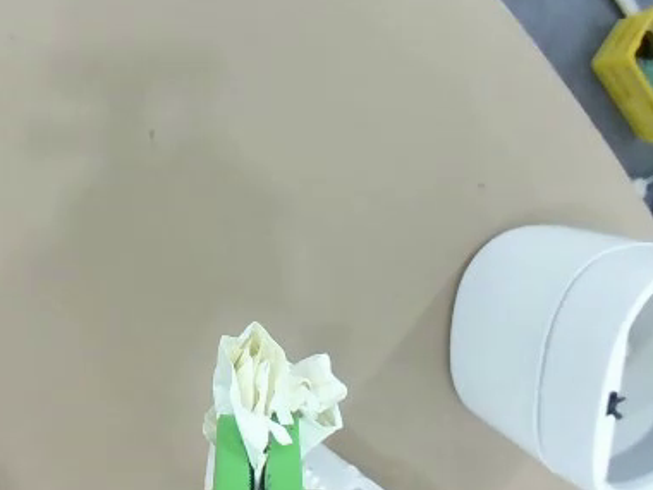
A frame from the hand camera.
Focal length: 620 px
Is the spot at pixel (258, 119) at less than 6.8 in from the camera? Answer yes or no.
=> no
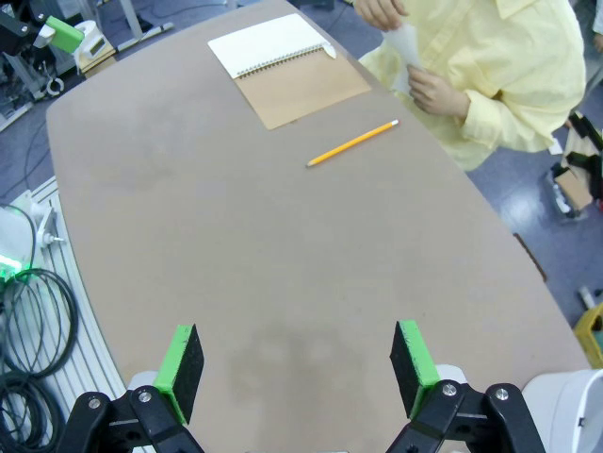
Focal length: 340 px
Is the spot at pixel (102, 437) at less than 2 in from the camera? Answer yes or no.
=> no
